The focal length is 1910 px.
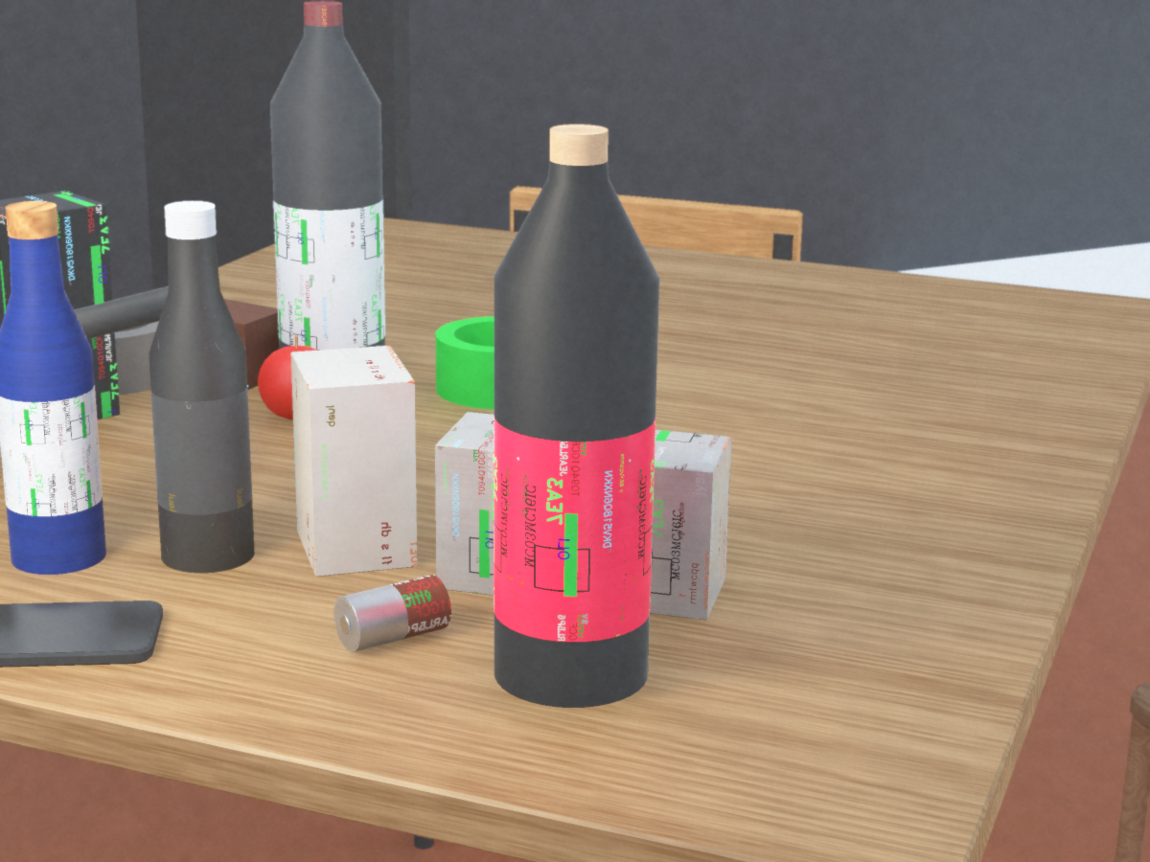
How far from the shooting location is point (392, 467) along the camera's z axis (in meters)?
1.204

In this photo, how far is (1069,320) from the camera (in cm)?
181.4

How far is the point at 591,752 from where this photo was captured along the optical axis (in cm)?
100.2

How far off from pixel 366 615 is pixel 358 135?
20.86 inches

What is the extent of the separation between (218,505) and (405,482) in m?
0.119

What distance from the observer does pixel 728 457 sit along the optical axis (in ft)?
3.885

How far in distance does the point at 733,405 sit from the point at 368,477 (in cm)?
44.1

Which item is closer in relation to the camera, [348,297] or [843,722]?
[843,722]

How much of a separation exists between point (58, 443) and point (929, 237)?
4830mm

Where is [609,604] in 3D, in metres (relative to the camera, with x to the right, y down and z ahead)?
(0.018, 0.094, 1.034)

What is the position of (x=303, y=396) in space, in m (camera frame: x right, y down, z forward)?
(-0.171, -0.022, 1.202)

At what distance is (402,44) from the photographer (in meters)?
2.806

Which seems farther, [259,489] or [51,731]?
[259,489]

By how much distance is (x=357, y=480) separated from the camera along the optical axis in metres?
1.200

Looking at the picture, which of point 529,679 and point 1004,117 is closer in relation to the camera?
point 529,679

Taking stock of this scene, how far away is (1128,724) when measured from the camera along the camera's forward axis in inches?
119.01

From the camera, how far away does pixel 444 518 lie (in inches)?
46.49

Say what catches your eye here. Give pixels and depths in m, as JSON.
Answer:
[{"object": "bottle", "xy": [47, 408], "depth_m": 1.176}]
